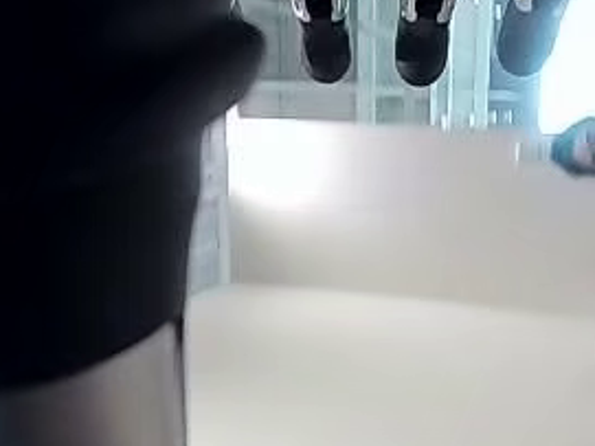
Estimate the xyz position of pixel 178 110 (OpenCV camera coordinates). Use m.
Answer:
(-0.010, -0.010, 0.059)

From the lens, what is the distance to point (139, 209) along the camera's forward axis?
0.062 metres

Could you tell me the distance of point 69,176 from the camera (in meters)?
0.056

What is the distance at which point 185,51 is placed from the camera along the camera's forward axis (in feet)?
0.189

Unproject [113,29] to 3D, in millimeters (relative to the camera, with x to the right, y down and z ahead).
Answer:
(-15, -15, 53)

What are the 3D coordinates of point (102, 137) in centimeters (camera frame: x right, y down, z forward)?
(-1.6, -0.7, 5.6)

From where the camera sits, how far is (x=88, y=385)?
0.066 m

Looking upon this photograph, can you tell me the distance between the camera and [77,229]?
0.193 ft

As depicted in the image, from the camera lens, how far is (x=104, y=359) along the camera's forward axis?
6.6 centimetres

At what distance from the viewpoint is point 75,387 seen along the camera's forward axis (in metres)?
0.065

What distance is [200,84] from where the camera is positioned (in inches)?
2.34

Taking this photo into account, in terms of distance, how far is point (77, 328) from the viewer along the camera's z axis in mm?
63
